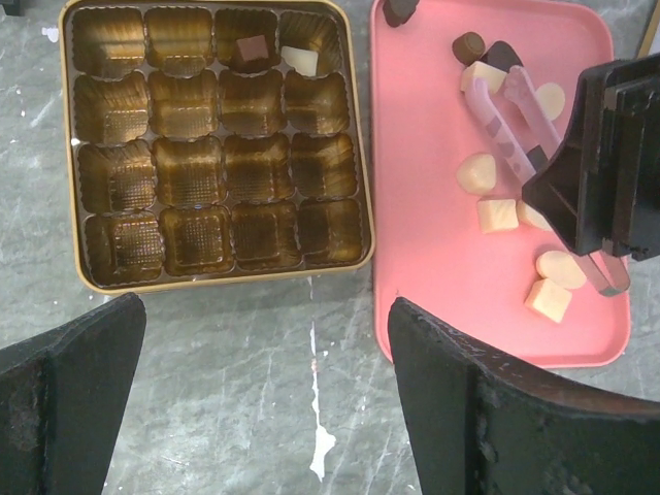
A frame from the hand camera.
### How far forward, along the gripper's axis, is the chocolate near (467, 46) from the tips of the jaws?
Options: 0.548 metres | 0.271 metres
0.271 metres

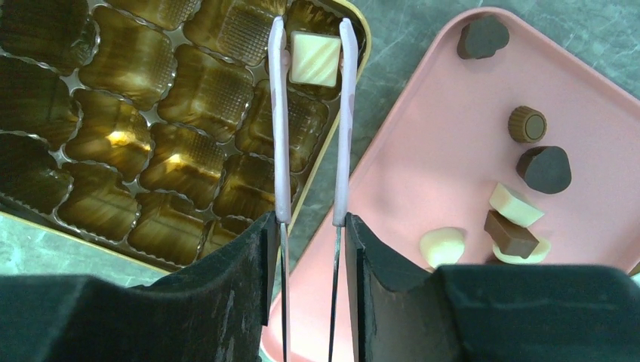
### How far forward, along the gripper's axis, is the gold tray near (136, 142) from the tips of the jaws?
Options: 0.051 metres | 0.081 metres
0.081 metres

